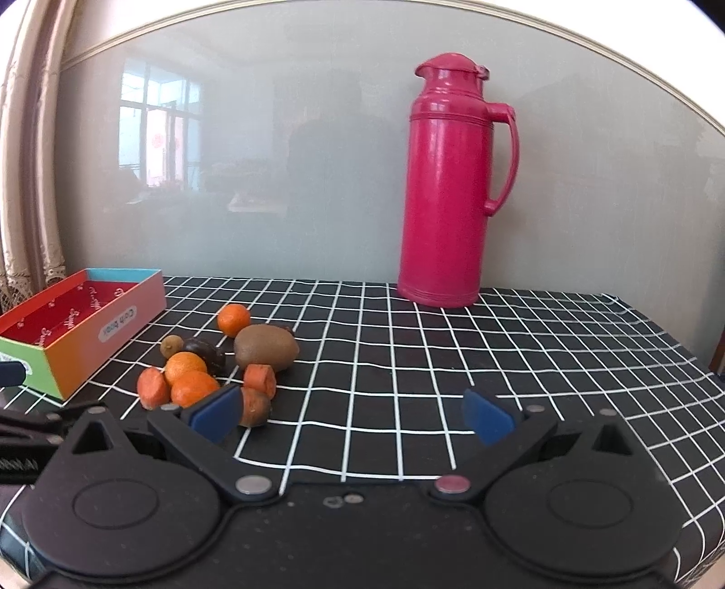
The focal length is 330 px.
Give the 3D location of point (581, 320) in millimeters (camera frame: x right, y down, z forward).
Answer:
(368, 20, 459)

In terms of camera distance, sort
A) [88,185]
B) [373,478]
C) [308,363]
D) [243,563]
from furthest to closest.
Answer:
[88,185], [308,363], [373,478], [243,563]

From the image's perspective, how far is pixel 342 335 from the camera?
40.1 centimetres

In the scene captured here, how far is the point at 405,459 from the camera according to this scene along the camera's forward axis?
0.739 feet

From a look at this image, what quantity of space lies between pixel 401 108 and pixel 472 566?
23.54 inches

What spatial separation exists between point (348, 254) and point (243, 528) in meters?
0.566

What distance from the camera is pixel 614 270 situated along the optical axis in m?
0.571

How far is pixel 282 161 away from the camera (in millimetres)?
539

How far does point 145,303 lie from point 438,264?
0.412 metres

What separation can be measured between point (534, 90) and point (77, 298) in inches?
34.08

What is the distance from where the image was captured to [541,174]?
1.702 feet

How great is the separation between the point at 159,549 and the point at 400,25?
0.674m

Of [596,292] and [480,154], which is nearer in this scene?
[480,154]

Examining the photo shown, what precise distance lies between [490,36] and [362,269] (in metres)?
0.515

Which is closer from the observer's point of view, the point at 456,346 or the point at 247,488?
the point at 247,488

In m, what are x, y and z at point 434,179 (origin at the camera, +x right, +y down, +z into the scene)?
(0.112, -0.181, 0.441)

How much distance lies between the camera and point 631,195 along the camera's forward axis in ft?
1.673

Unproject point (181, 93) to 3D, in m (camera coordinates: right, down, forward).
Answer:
(-0.334, -0.412, 0.486)

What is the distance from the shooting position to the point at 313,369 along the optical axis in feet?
1.082

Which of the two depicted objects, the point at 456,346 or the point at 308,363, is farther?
the point at 456,346

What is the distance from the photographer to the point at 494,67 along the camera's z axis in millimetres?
451

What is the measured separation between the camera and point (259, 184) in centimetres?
55.4

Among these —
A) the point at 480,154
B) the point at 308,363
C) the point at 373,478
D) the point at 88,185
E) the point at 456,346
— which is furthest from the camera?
the point at 88,185
